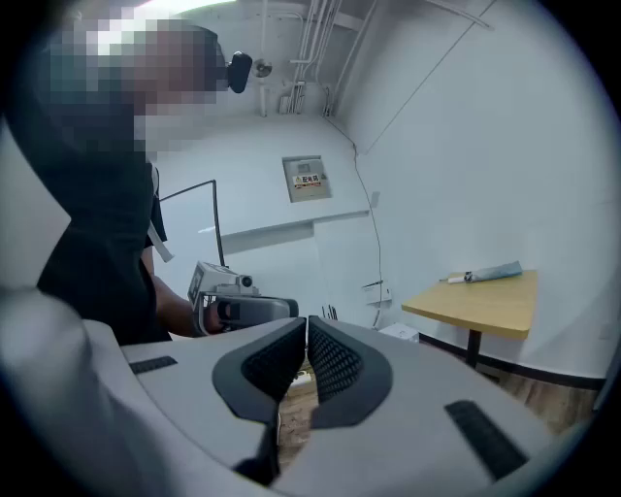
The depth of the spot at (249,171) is 1.33 metres.
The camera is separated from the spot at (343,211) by 1.46 metres.
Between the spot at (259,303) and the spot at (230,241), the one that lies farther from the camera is the spot at (230,241).
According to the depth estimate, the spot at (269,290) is 1.34 metres from the camera.
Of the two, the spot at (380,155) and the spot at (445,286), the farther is the spot at (380,155).
